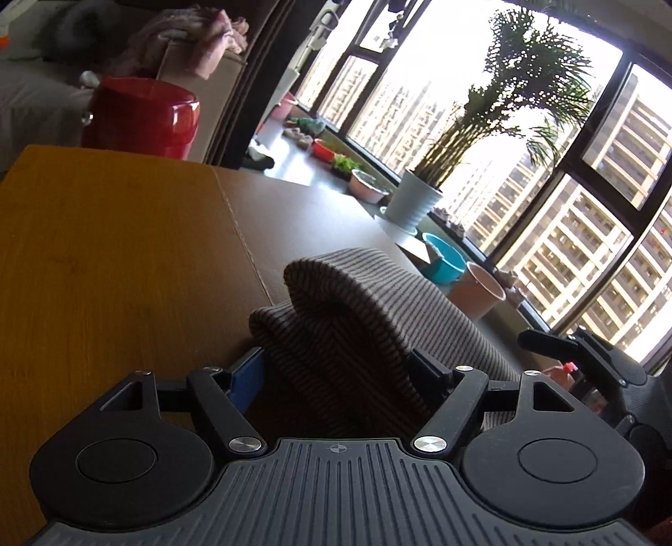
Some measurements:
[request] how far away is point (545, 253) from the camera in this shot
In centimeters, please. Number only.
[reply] 171.4
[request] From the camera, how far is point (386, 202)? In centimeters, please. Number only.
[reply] 238.6
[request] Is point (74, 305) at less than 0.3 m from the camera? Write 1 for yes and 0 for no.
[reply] 1
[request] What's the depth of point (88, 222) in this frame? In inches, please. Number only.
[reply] 7.8
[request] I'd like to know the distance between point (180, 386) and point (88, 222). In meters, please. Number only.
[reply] 0.208
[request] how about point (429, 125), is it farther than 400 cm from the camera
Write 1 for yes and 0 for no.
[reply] 0
